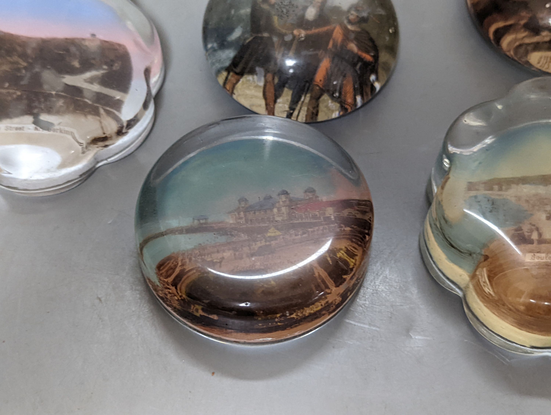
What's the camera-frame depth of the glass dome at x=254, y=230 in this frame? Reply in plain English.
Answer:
The glass dome at x=254, y=230 lies at roughly 24.3 cm from the camera.
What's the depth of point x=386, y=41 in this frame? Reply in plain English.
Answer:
Point x=386, y=41 lies at roughly 28.8 cm from the camera.
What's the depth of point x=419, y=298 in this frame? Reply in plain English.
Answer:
Point x=419, y=298 lies at roughly 26.6 cm from the camera.
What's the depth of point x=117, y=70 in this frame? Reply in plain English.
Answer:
Point x=117, y=70 lies at roughly 29.2 cm from the camera.
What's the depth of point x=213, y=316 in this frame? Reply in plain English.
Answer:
Point x=213, y=316 lies at roughly 24.3 cm from the camera.
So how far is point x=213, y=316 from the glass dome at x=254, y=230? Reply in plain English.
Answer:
The straight-line distance between point x=213, y=316 and the glass dome at x=254, y=230 is 3.0 cm.
